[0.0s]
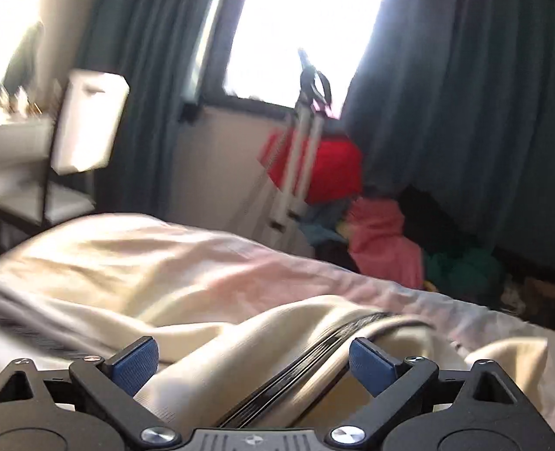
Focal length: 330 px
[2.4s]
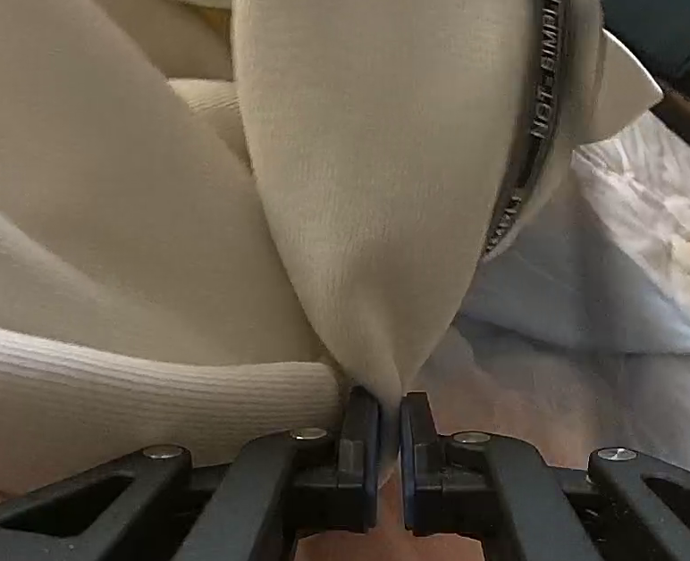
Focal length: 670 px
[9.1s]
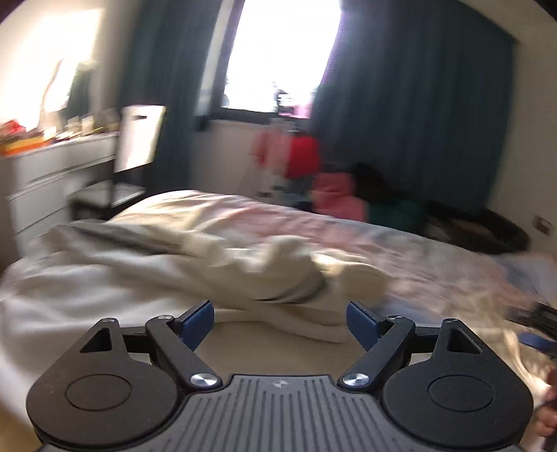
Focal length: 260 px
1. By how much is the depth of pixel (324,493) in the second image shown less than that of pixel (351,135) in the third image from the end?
4.3 ft
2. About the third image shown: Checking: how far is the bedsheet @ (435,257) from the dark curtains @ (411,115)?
3.9 ft
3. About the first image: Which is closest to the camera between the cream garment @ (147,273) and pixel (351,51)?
the cream garment @ (147,273)
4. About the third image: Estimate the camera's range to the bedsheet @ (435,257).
2.4 ft
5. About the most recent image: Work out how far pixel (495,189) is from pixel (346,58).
4.7 ft
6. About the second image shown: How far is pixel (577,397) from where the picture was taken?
0.9 ft
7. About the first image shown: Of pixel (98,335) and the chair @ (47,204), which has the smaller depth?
pixel (98,335)
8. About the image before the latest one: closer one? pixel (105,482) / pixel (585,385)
pixel (105,482)
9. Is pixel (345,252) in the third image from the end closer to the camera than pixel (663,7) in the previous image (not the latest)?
yes
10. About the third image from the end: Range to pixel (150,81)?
4.9 ft
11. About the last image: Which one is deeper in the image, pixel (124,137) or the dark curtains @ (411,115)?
the dark curtains @ (411,115)
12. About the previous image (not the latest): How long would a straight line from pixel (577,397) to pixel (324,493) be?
0.7 ft
